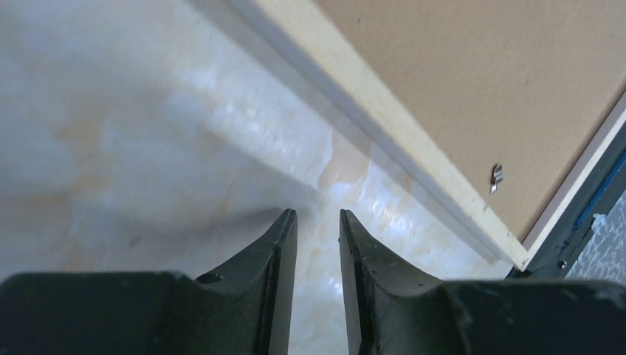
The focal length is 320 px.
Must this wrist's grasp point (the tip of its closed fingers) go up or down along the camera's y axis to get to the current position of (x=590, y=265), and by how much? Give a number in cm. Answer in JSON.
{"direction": "down", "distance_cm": 9.1}

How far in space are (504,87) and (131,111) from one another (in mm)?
196

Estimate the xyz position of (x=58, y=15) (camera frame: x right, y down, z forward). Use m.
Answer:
(-0.076, -0.047, 0.092)

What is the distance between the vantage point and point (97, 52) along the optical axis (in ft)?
0.32

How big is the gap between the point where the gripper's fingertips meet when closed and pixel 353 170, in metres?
0.03

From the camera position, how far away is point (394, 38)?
139 millimetres

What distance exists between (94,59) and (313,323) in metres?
0.17

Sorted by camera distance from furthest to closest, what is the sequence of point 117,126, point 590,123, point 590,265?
point 590,265 > point 590,123 > point 117,126

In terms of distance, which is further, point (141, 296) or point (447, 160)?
point (447, 160)

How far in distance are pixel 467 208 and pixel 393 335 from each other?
160mm

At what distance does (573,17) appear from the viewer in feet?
0.67

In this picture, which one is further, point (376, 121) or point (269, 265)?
point (376, 121)

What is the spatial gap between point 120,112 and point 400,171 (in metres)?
0.14

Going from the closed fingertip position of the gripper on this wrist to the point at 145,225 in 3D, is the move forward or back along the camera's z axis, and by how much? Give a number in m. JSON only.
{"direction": "back", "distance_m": 0.026}

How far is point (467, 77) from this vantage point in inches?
6.69

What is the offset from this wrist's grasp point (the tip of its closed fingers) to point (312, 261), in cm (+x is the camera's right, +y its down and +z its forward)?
(-0.3, 2.6, 2.4)

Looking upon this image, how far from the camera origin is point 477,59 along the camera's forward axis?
0.17m

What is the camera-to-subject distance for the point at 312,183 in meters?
0.16

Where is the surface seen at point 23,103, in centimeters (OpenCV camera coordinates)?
(-8.8, -2.2, 9.5)

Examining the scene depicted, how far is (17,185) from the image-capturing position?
0.10 meters

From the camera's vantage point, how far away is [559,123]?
0.24 metres

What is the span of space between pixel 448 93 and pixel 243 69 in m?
0.11

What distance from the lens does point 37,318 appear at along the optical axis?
31mm

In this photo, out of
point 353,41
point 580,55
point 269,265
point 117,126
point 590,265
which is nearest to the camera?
point 269,265

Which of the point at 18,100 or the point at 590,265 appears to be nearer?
the point at 18,100

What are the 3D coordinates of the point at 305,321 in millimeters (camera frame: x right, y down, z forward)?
(-7, 84, 187)

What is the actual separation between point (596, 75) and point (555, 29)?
0.261 feet
